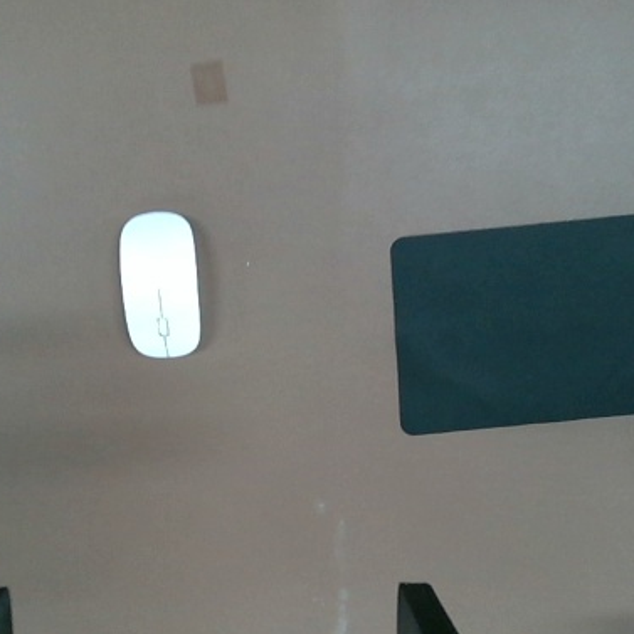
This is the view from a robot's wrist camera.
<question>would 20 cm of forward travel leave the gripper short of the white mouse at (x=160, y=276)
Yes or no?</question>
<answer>yes</answer>
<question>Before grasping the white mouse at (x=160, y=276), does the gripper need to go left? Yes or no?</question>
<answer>yes</answer>
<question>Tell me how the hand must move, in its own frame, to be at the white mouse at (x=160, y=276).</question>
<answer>left 5.9 cm; up 8.9 cm; forward 35.2 cm</answer>
